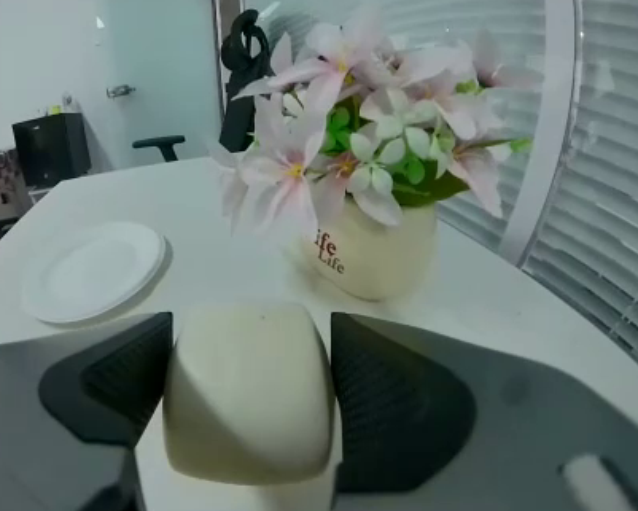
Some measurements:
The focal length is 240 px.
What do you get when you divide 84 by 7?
Dividing 84 by 7 gives 12.

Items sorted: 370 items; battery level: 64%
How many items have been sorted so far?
370 items

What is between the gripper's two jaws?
A rounded, cream-coloured object

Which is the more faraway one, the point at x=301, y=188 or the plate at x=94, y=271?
The plate at x=94, y=271.

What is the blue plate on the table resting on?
The plate is actually white, and it rests on the white tabletop.

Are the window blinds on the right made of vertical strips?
No, the slats are horizontal.

